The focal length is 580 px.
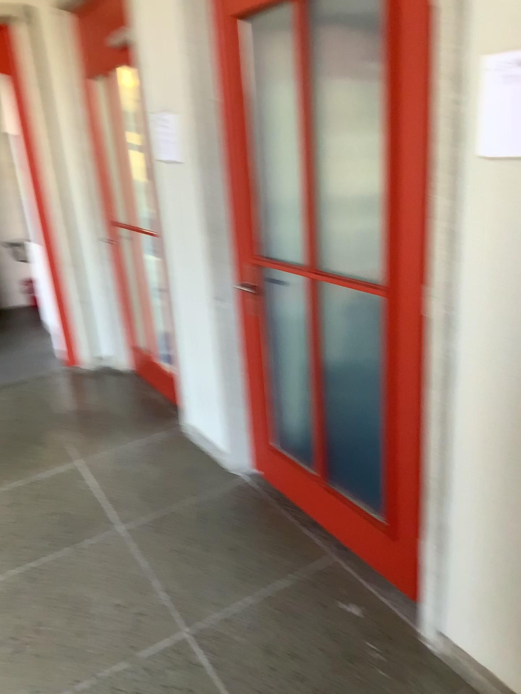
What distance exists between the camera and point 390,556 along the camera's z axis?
78.0 inches

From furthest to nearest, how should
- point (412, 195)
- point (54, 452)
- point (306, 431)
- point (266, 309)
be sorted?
point (54, 452)
point (266, 309)
point (306, 431)
point (412, 195)

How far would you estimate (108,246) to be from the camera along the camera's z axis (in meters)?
3.74

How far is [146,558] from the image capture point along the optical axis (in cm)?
230

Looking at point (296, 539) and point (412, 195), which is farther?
point (296, 539)

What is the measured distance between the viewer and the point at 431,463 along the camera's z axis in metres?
1.62

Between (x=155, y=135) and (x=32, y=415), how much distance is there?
1.95 meters

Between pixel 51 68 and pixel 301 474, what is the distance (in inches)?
117

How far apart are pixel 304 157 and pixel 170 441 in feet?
5.94

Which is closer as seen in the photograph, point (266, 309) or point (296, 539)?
point (296, 539)

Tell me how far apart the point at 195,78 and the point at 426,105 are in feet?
4.06

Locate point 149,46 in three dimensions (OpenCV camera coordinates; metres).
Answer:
(-0.46, -1.23, 2.43)

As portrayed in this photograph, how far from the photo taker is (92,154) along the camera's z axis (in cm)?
366

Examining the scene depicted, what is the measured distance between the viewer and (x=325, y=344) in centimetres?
209

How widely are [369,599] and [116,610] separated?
0.90 m

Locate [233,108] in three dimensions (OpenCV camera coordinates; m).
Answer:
(-0.10, -0.93, 2.33)

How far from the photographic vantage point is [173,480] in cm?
281

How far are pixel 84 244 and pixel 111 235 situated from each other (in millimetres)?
492

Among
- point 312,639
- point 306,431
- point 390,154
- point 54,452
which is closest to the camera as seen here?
point 390,154

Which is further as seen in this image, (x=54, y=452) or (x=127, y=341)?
(x=127, y=341)

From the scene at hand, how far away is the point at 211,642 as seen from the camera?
6.25 feet

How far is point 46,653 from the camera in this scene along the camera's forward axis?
1919mm

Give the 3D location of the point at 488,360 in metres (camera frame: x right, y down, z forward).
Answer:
(0.56, 0.05, 1.41)
